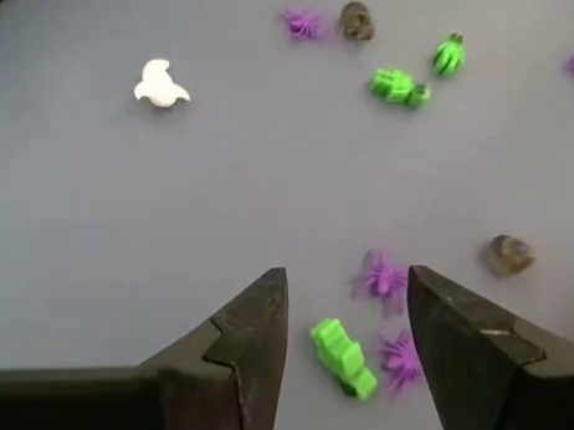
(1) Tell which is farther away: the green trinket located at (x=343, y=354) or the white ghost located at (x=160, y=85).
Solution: The white ghost.
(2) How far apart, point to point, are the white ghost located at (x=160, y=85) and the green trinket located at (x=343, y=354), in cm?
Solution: ~14.8 centimetres.
